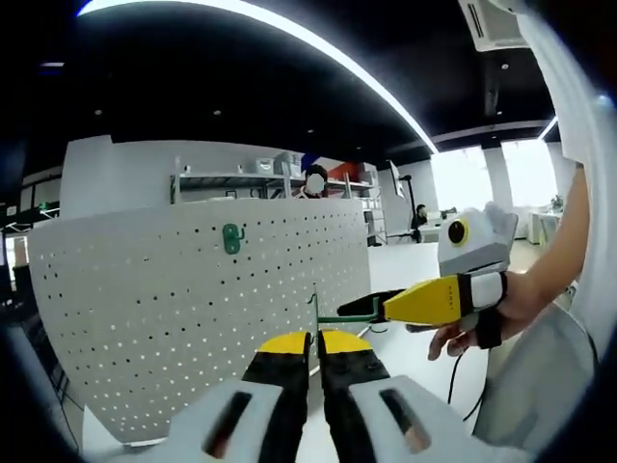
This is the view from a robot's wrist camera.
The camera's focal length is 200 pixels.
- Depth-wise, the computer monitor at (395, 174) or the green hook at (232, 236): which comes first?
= green hook
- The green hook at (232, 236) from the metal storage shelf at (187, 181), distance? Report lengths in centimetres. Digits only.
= 225.3
